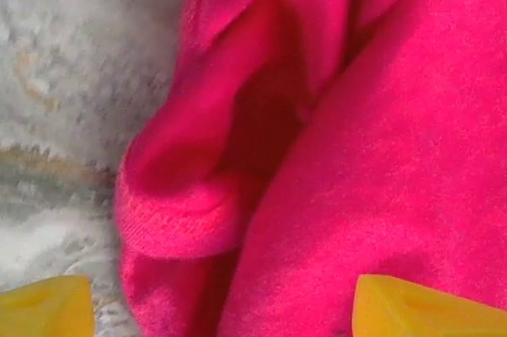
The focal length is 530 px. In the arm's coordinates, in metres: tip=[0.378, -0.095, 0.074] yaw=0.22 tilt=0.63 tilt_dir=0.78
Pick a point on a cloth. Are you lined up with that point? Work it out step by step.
Cloth: pixel (403, 99)
Where the gripper would land if lowered vertically: (137, 235)
Error right in the image ≈ 0.052 m
Error up in the image ≈ 0.032 m
Image right, in the arm's axes = (cos(yaw), sin(yaw)) = (cos(0.22), sin(0.22)) = (0.976, 0.218)
Image up, in the arm's axes = (-sin(yaw), cos(yaw)) = (-0.218, 0.976)
Move = error right × image right + error up × image up = 0.052 × (0.976, 0.218) + 0.032 × (-0.218, 0.976) = (0.044, 0.043) m
Target = tip + move = (0.378, -0.095) + (0.044, 0.043) = (0.422, -0.052) m
Length of the move = √(0.044² + 0.043²) = 0.062 m
Lined up (within 0.02 m)? 0.062 ≥ 0.02, so no
